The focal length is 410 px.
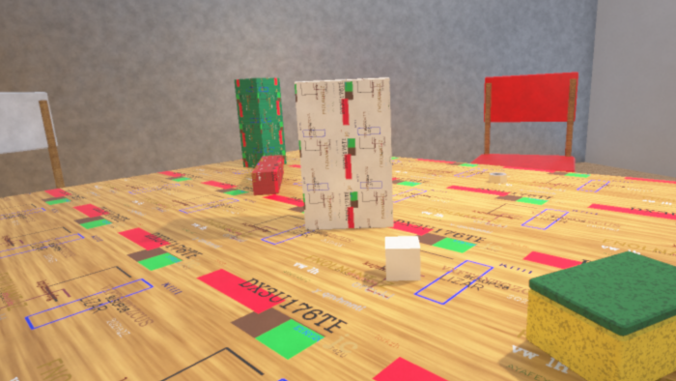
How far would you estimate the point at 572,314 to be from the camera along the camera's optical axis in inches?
8.21

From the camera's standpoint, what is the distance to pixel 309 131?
450mm

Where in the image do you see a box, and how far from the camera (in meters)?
[345,153], 0.453 meters

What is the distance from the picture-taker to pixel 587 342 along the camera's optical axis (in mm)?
201

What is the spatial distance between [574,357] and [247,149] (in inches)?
31.82

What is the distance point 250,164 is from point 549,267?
713 mm

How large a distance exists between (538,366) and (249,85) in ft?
2.601

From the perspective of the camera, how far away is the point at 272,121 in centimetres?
91.6

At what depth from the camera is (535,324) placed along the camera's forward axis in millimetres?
234

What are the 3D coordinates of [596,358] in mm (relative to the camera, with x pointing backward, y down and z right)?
(-198, 84, 129)

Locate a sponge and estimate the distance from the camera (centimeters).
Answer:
(626, 319), 18.7 centimeters

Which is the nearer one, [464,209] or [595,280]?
[595,280]

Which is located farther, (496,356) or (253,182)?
(253,182)

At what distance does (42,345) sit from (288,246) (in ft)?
0.692

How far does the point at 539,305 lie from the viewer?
0.229m

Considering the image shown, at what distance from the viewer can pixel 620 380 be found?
189 mm

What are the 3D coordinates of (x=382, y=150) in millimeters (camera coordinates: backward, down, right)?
(-449, -45, 49)

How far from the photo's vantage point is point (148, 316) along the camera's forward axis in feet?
1.005

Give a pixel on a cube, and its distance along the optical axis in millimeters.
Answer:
(403,258), 330 millimeters

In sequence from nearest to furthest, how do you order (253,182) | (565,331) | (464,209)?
(565,331)
(464,209)
(253,182)
